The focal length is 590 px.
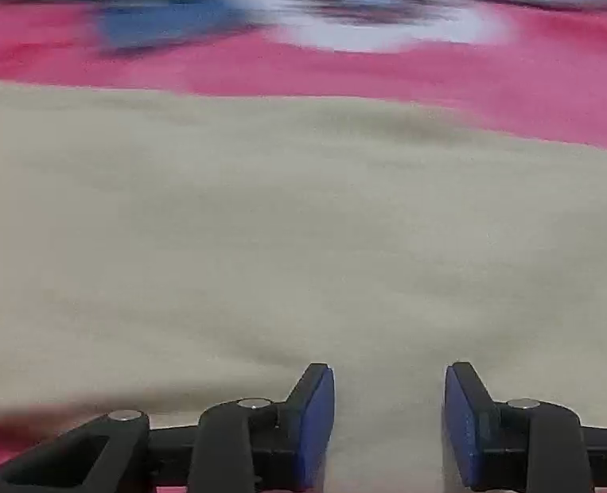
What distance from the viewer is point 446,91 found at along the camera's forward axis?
36.0cm

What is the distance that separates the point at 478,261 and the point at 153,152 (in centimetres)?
15.2

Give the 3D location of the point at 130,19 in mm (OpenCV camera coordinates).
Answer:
(-159, -198, 485)

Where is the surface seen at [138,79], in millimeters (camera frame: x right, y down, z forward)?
(-115, -112, 387)

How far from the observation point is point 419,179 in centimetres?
25.3

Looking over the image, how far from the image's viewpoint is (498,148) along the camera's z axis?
274 millimetres

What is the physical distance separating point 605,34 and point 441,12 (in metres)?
0.155

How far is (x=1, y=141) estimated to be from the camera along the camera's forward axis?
0.292 m

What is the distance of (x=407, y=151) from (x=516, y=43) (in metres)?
0.233

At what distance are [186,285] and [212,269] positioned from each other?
12 millimetres

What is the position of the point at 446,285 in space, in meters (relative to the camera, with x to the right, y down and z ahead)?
(0.050, 0.014, 0.206)

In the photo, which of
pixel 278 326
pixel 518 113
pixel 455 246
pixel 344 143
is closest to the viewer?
pixel 278 326

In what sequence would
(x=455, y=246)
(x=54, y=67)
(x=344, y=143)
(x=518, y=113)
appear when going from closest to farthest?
(x=455, y=246), (x=344, y=143), (x=518, y=113), (x=54, y=67)

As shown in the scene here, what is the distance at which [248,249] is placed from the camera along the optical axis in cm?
22.1

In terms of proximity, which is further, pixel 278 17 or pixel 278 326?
pixel 278 17

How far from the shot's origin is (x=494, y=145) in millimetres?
276

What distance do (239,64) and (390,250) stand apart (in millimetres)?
229

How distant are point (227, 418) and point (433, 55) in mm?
373

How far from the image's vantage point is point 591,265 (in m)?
0.212

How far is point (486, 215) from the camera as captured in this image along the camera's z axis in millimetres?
235

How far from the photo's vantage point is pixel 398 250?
0.220m

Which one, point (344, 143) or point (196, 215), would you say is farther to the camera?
point (344, 143)
